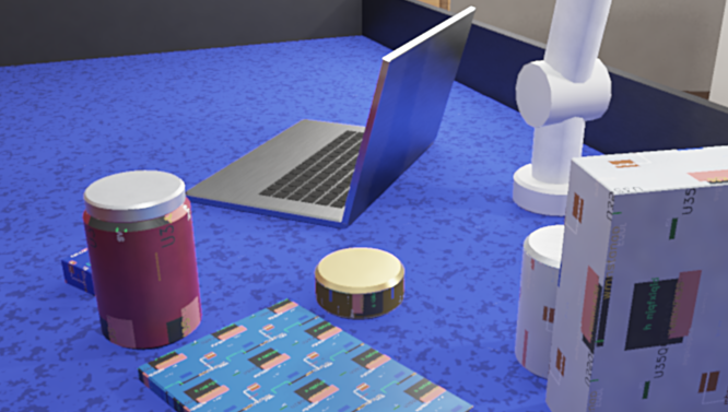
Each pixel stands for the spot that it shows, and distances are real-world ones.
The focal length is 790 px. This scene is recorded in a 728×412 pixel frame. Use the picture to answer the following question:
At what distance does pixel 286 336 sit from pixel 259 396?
0.272 ft

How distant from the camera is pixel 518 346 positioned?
2.129ft

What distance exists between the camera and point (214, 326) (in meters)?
0.717

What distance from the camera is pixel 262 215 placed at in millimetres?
934

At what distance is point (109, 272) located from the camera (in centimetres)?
65.0

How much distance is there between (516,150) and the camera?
3.728 feet

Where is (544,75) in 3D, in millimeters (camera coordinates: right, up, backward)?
(201, 145, -866)

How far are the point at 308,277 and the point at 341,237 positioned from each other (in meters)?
0.094

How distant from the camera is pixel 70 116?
4.239ft

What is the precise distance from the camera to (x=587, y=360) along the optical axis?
1.732 feet

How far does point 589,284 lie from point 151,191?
0.358 meters

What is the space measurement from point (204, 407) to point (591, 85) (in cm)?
55.1

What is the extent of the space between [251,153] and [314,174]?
12.2cm

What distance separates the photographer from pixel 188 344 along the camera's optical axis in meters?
0.668

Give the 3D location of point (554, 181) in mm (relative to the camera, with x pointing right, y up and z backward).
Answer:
(226, 29, -924)

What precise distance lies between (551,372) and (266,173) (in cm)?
53.8

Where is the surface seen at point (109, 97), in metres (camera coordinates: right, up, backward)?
(-0.441, 0.188, -1.389)

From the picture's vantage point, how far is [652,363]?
531mm
